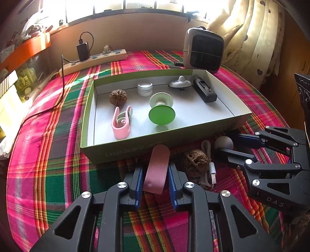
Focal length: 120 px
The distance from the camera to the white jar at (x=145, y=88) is 190 mm.
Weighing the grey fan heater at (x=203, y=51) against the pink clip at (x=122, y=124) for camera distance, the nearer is the pink clip.
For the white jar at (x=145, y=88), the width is 26 mm.
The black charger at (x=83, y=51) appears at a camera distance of 281 mm.
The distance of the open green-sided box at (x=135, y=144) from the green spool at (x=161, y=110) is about 55 mm.
